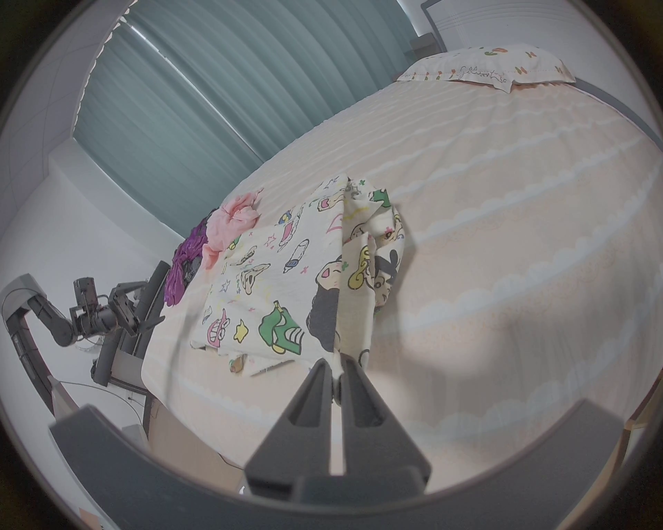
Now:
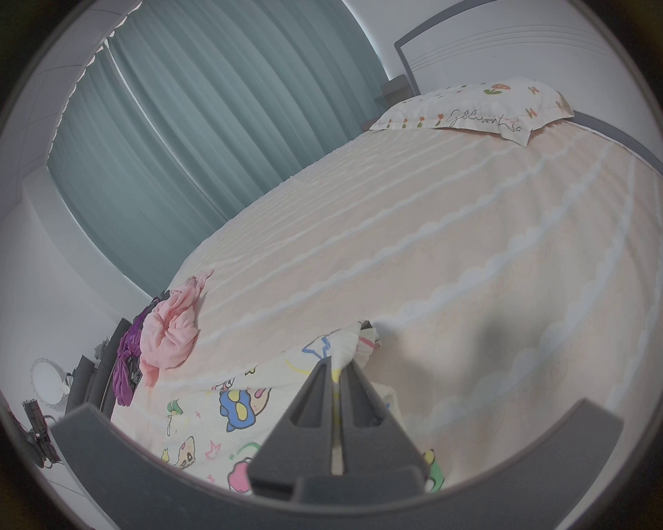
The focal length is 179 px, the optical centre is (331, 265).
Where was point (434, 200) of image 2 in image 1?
[427, 120]
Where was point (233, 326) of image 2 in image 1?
[292, 197]
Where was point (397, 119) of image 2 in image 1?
[421, 72]
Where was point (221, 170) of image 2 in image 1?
[257, 118]
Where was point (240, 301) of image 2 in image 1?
[296, 187]
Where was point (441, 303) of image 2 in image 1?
[417, 153]
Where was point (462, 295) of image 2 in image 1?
[428, 149]
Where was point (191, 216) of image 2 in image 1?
[228, 161]
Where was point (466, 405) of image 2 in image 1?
[425, 178]
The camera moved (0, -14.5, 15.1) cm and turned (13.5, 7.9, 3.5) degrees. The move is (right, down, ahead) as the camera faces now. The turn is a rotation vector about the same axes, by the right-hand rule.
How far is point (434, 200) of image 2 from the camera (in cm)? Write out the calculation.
In image 1: (427, 120)
Lens distortion: too large to triangulate
Estimated depth: about 20.7 cm
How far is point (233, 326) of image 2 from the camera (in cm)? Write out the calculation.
In image 1: (292, 197)
Lens distortion: too large to triangulate
Estimated depth: about 24.0 cm
